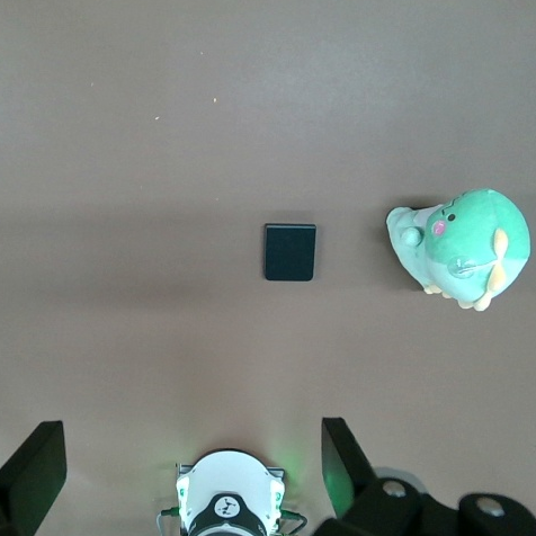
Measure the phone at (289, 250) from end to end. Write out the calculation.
Real size ≈ 8.3 cm
Opposite edges: (289, 224), (289, 280)
Size in pixels = 280 - 224 = 56 px
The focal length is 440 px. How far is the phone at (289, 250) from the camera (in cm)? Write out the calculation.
Depth = focal length · real size / size in pixels = 440 · 8.3 / 56 = 65.2 cm
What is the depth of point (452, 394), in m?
0.691
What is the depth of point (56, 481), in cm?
14.2
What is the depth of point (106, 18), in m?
0.566
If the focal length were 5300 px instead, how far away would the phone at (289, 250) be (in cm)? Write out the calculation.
Depth = focal length · real size / size in pixels = 5300 · 8.3 / 56 = 785.5 cm
